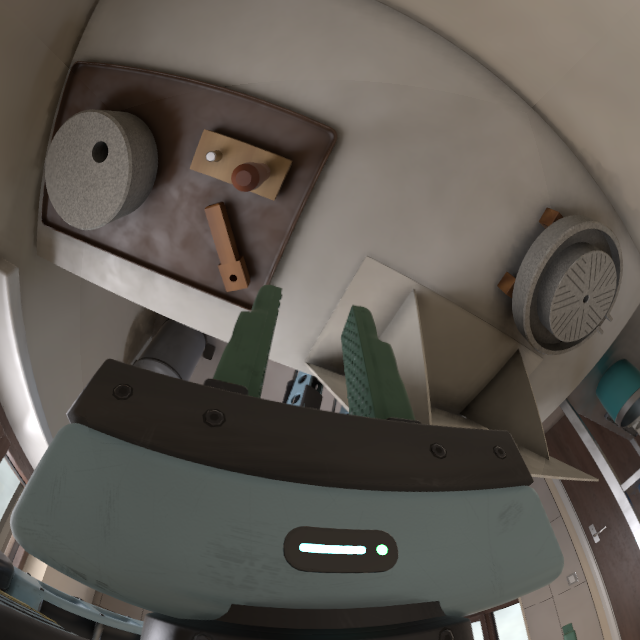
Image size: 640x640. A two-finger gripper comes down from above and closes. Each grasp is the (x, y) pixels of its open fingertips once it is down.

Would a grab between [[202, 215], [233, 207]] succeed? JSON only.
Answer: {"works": false, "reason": "off_balance"}

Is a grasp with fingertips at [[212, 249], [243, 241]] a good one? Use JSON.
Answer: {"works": true}

